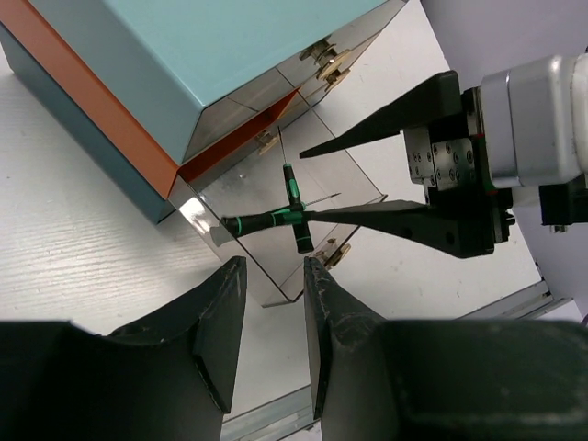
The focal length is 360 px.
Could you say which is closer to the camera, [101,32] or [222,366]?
[222,366]

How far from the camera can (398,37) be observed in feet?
2.393

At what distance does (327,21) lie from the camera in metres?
0.278

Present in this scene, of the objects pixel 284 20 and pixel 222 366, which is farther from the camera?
pixel 284 20

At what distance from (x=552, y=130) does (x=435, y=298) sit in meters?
0.461

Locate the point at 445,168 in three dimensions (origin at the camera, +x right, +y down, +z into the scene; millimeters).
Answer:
(93, -33, 210)

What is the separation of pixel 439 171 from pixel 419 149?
27mm

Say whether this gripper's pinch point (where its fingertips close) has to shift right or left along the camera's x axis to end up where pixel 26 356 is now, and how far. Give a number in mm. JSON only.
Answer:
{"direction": "left", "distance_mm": 18}

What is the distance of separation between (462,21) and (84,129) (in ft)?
2.707

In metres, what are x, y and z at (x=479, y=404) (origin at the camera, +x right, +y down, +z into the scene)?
(0.016, 0.015, 0.030)

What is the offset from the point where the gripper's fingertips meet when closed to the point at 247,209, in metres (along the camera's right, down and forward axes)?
(-0.044, -0.035, 0.307)

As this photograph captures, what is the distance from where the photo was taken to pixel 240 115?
279mm

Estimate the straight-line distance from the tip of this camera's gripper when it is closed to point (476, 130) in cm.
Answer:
12.3

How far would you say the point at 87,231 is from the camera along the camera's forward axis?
37.6 centimetres

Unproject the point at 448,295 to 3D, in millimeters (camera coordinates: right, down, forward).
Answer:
(256, 113, 568)

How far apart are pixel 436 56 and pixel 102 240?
0.750 m

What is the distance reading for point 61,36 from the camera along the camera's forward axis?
0.261 meters

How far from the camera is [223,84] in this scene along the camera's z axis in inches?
8.58

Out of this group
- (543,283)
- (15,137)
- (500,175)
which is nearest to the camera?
(500,175)

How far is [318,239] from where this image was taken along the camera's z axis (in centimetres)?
39.8

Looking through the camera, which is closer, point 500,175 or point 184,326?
point 184,326

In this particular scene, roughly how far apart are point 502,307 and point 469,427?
0.699 metres

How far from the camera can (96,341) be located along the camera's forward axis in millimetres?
40

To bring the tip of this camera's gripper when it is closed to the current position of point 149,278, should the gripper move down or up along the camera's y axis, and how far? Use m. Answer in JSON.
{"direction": "down", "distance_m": 0.042}

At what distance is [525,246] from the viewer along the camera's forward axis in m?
0.697

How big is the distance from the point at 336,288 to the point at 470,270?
58.5cm

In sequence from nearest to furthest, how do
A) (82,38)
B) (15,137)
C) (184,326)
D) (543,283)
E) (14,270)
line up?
(184,326)
(82,38)
(14,270)
(15,137)
(543,283)
